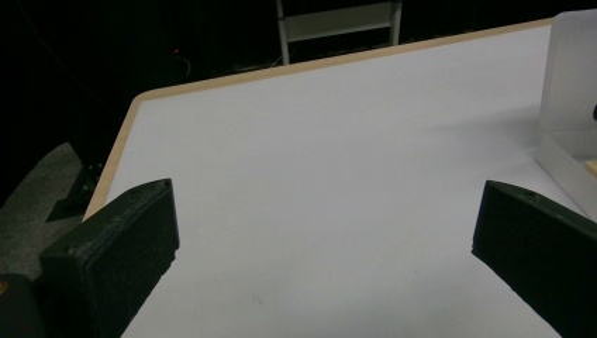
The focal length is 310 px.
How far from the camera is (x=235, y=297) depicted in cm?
15.7

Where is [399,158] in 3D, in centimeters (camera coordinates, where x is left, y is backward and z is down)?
(-7.5, -22.9, -0.8)

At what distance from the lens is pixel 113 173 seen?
10.14 inches

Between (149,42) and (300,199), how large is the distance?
0.903 metres

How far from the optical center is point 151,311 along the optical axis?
156 mm

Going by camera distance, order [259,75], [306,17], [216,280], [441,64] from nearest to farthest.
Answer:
[216,280], [441,64], [259,75], [306,17]

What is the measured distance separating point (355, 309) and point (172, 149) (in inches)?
8.30

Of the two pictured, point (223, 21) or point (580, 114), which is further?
point (223, 21)

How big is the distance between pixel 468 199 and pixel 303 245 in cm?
10.7

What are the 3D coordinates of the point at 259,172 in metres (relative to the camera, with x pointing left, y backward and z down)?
(0.030, -0.236, 0.002)

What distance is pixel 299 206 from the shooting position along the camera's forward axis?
20.3 centimetres

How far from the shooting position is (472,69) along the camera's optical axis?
1.090ft

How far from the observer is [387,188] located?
206mm

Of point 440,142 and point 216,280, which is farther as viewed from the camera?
point 440,142

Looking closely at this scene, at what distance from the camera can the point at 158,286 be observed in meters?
0.167

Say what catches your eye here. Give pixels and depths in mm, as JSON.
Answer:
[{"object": "case", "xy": [570, 106], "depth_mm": 198}]

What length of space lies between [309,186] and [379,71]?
0.208 meters

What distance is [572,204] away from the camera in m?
0.174
